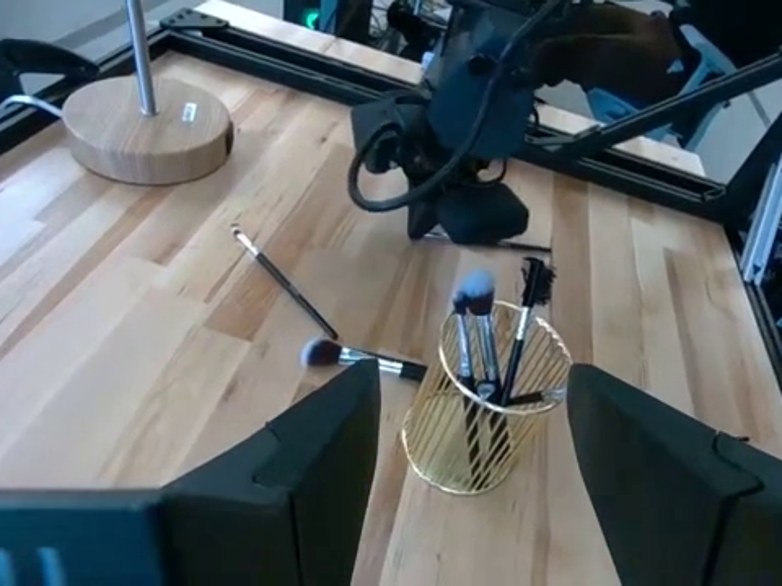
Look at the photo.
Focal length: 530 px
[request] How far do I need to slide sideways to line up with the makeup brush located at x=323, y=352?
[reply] 92 mm to the left or so.
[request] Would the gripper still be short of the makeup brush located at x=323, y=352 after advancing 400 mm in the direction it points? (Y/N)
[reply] N
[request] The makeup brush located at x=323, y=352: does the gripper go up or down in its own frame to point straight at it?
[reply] Move the gripper down.
